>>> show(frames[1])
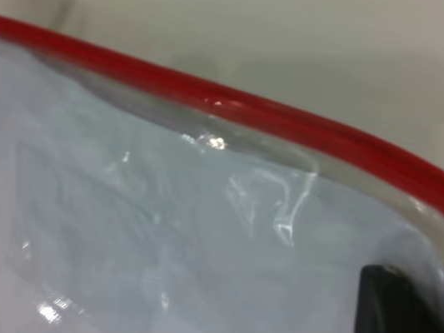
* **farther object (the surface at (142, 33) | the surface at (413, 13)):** The surface at (142, 33)
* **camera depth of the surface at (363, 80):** 0.207 m
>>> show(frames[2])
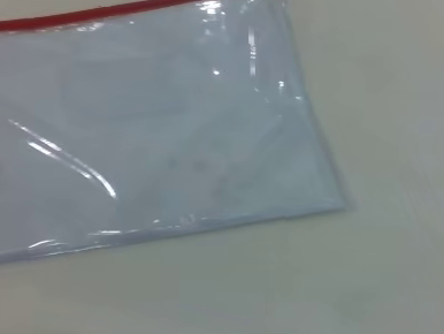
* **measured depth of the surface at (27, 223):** 0.517 m
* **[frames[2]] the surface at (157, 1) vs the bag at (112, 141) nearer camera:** The bag at (112, 141)
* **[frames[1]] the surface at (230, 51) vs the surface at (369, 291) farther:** The surface at (230, 51)
